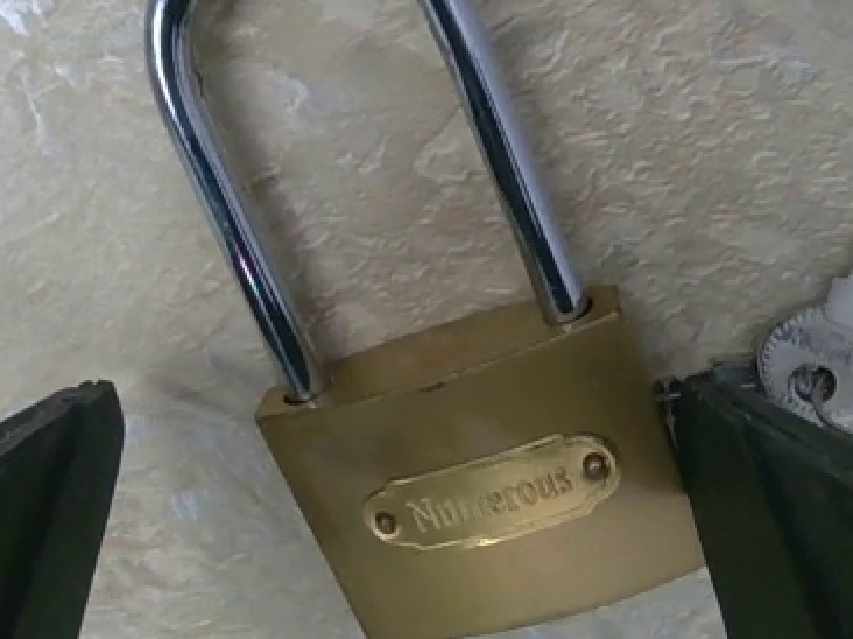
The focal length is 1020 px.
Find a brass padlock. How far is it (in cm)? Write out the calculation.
Position in the image: (467, 444)
Edges: (257, 318), (545, 198)
Size in the image = sqrt((545 - 257)^2 + (318 - 198)^2) = 312 px
Physical size ≈ 4.6 cm
Distance from the camera = focal length * physical size / size in the image = 1020 * 4.6 / 312 = 15.0 cm
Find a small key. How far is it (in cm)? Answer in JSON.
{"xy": [826, 348], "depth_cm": 15.1}
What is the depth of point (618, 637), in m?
0.174
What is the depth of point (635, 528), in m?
0.148
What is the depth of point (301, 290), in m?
0.156
